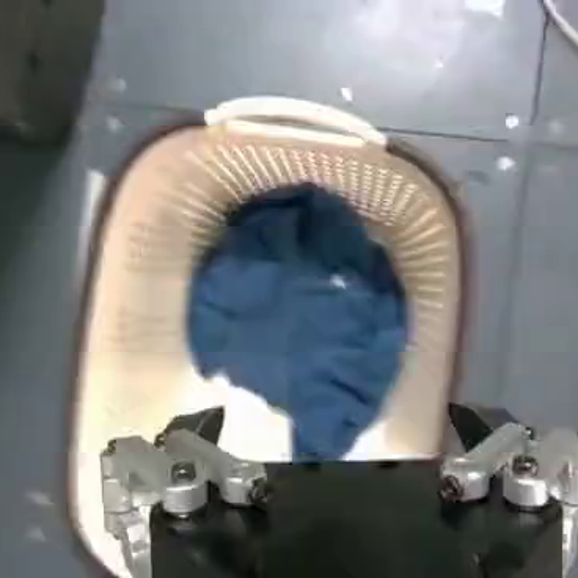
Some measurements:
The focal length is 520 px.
Prompt: For my lab report, what is the width of the blue cloth seen at <297, 297>?
Response: 192 mm.

Prompt: From where this photo was taken, how far away is the blue cloth seen at <297, 297>?
Response: 446 mm.

